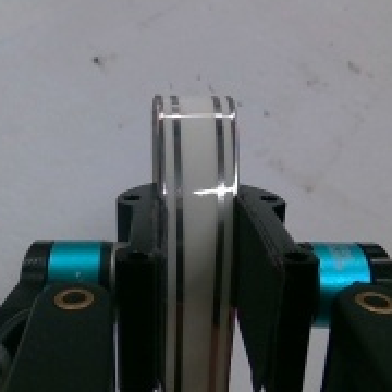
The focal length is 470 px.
camera range to the spot at pixel x=325, y=260: 8 cm
distance camera to the spot at pixel x=365, y=142: 25 cm
more distant of the spot at pixel x=384, y=227 / the flat white car key fob located at x=194, y=268: the spot at pixel x=384, y=227
more distant: the spot at pixel x=212, y=9 or the spot at pixel x=18, y=59: the spot at pixel x=212, y=9
Euclidean distance the flat white car key fob located at x=194, y=268 to the spot at pixel x=212, y=9: 23 cm
front-most of the spot at pixel x=299, y=7, the spot at pixel x=59, y=149: the spot at pixel x=59, y=149
